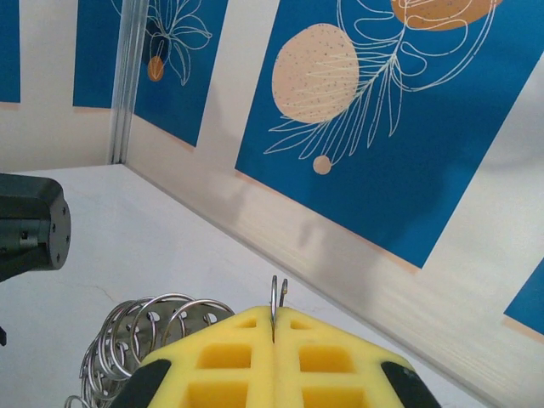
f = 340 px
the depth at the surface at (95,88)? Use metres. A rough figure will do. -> 0.82
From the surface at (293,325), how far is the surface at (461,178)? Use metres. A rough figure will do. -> 0.50
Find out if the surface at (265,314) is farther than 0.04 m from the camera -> Yes.
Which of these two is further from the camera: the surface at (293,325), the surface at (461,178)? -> surface at (461,178)
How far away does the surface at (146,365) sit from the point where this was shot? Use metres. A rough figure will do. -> 0.06
